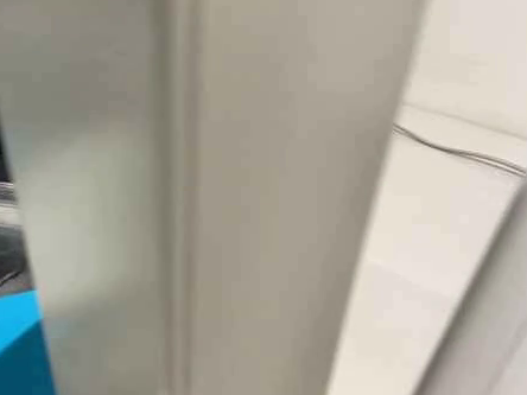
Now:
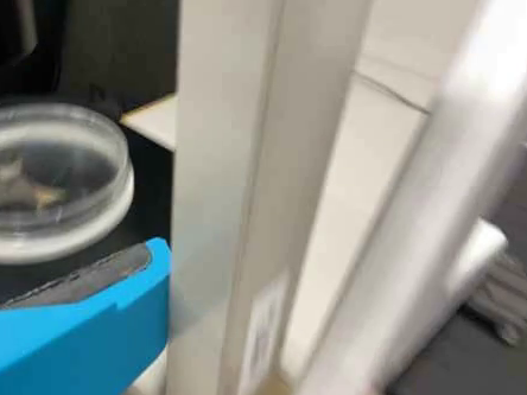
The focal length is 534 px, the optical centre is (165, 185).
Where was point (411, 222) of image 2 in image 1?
[521, 382]
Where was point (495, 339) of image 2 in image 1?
out of view
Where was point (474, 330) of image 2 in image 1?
out of view
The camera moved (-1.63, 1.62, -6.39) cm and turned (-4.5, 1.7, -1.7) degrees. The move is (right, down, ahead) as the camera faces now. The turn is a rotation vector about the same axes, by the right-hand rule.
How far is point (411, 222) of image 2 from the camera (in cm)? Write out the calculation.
Match in image 1: (521, 382)
Lens distortion: small
Corrected for the turn = (521, 382) rotated by (4.5, -1.7, 1.7) degrees = (485, 342)
Disparity in y = 342 - 222 = 120 px
Pixels from centre = 342 - 185 = 157 px
Depth = (focal length × move down - pixels from centre × move ahead) / disparity = (534 × 1.62 - 157 × (-6.39)) / 120 = (865.08 - (-1003.23)) / 120 = 1868.31 / 120 = 15.6 cm
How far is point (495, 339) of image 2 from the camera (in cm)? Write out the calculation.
Match in image 1: out of view, so can't triangulate
Estimated depth ≈ 22.7 cm
